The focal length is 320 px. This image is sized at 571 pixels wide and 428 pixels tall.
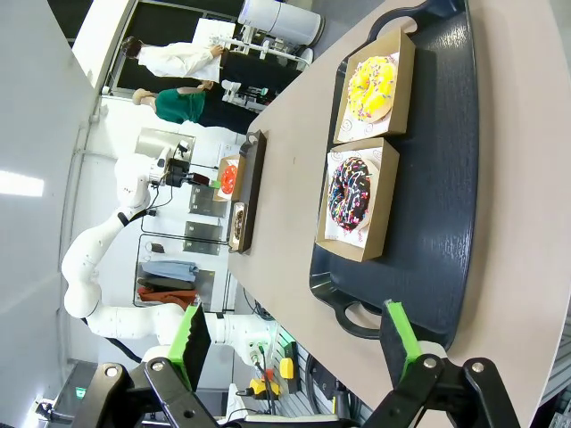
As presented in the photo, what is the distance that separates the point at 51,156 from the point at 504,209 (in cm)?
368.8

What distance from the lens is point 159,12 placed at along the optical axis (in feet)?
11.733

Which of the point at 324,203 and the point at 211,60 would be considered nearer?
the point at 324,203

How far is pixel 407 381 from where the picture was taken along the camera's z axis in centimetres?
8.1

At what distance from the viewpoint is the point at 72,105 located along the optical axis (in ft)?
9.650

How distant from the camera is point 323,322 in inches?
18.97

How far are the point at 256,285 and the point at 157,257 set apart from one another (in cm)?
362.7

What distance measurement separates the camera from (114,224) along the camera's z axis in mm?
945

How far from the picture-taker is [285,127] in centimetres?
80.1

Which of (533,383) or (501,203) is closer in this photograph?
(533,383)

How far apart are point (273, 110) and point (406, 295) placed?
0.761 meters

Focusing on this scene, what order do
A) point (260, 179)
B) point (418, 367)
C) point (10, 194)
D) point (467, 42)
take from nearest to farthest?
1. point (418, 367)
2. point (467, 42)
3. point (260, 179)
4. point (10, 194)

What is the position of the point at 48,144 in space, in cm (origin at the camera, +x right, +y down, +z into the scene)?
(-242.6, -77.0, 255.5)

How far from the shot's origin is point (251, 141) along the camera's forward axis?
3.626 ft

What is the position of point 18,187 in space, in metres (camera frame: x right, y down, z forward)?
(-2.348, -0.291, 2.084)

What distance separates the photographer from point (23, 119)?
1935mm

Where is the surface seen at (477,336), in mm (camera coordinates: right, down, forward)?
(160, 98, 232)

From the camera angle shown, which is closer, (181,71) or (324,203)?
(324,203)

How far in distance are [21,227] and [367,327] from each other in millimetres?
3155

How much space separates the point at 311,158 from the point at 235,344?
726 millimetres

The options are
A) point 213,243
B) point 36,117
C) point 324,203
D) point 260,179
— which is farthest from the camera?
point 213,243

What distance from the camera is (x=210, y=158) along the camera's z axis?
4.220 m

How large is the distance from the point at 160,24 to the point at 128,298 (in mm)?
3764
